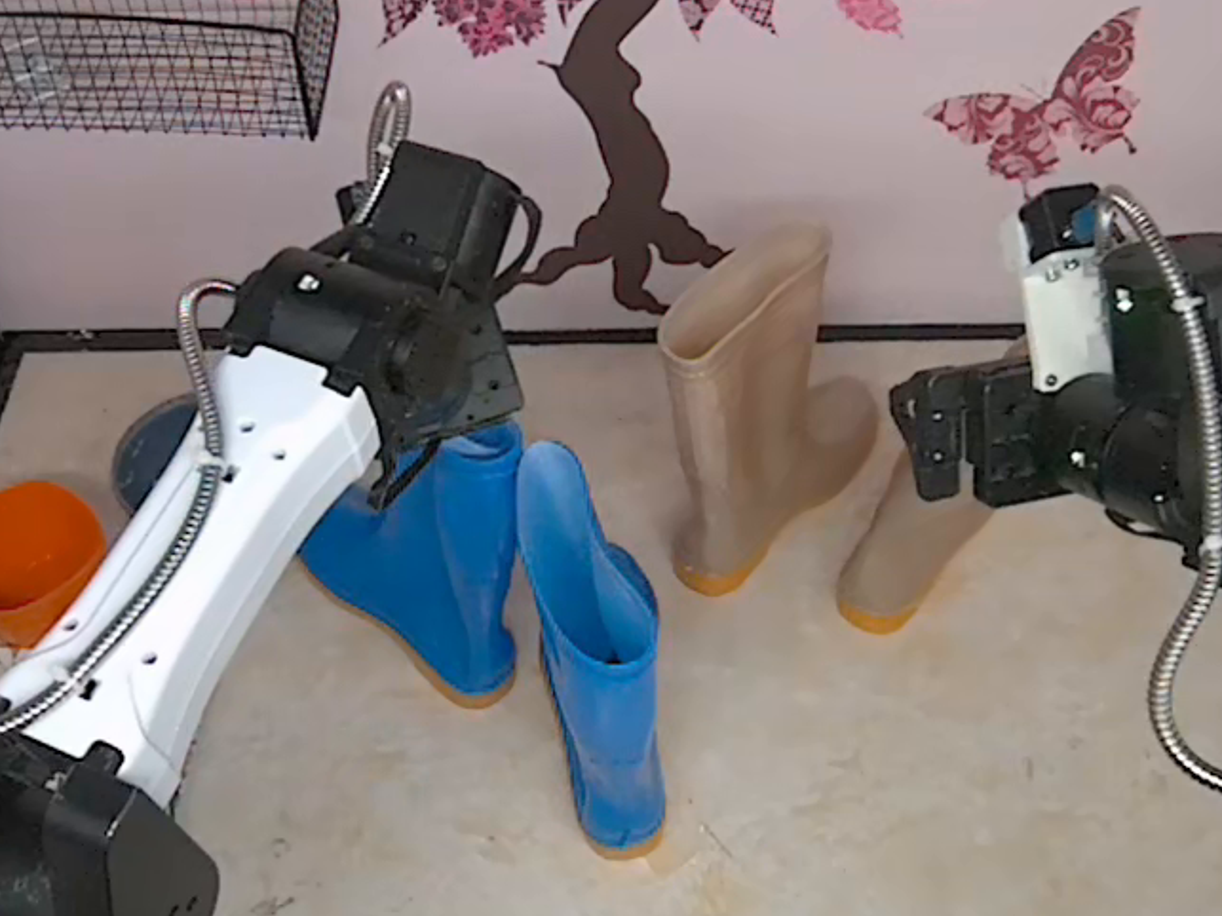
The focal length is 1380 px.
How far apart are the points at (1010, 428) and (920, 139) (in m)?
0.55
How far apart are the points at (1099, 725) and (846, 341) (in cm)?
40.8
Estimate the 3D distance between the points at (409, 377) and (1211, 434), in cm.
31.9
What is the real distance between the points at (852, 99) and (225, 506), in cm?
75.0
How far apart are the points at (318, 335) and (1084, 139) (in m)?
0.82
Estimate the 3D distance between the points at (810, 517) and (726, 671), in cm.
15.0
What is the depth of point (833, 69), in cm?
108.7
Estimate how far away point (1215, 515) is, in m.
0.52
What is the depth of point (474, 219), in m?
0.65
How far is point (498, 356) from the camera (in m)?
0.76
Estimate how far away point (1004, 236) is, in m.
0.67
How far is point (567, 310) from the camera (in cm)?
123.0
